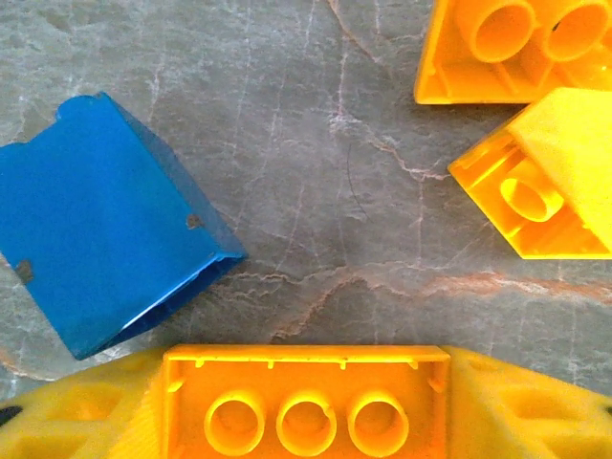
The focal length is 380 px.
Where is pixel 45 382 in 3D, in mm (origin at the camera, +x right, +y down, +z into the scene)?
(-68, 40, 95)

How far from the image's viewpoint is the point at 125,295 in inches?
2.59

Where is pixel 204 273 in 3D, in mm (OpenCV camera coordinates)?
(-25, 11, 89)

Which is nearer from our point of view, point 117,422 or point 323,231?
point 117,422

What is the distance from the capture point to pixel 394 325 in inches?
3.78

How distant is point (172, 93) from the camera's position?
101mm

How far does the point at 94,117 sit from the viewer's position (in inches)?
2.68

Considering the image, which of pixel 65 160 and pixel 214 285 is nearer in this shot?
pixel 65 160

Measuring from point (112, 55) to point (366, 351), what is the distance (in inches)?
4.05

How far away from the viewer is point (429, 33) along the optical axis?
8.0 centimetres

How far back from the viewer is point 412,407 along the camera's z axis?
8.6 centimetres

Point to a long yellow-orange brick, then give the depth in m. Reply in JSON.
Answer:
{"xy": [306, 405], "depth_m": 0.086}

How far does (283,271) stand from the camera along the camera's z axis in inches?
3.82

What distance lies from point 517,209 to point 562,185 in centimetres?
2.1

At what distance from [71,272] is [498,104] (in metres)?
0.108

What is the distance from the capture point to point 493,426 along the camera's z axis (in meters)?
0.066

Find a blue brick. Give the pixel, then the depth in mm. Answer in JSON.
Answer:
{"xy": [105, 249], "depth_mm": 66}

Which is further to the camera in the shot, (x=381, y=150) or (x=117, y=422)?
(x=381, y=150)

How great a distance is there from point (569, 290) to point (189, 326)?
9.9cm
